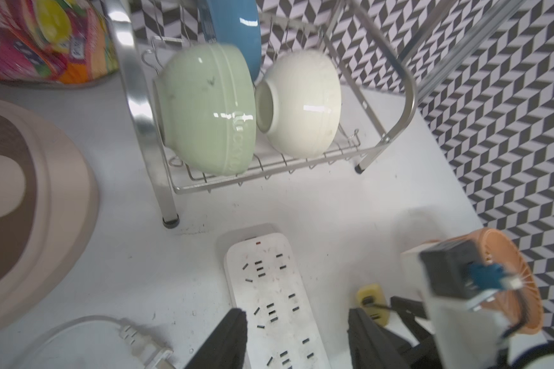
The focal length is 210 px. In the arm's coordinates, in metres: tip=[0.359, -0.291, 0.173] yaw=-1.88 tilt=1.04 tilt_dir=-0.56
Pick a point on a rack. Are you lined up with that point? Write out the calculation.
Rack: at (136, 109)
Spot straight below the gripper: (217, 310)
Gap right in the picture ≈ -0.087 m
Gap up in the picture ≈ 0.102 m
Picture right, in the arm's axes = (cos(yaw), sin(yaw)) = (cos(-1.88), sin(-1.88)) = (-0.304, -0.953)
Picture up, in the arm's axes = (-sin(yaw), cos(yaw)) = (0.953, -0.304)
Move = gap right · picture right + gap up · picture up = -0.087 · (-0.304, -0.953) + 0.102 · (0.953, -0.304) = (0.124, 0.052) m
Target = tip + move = (0.359, -0.291) + (0.124, 0.052) = (0.483, -0.239) m
Distance to move = √(0.124² + 0.052²) = 0.134 m
Lined up (within 0.02 m)? 0.134 ≥ 0.02, so no
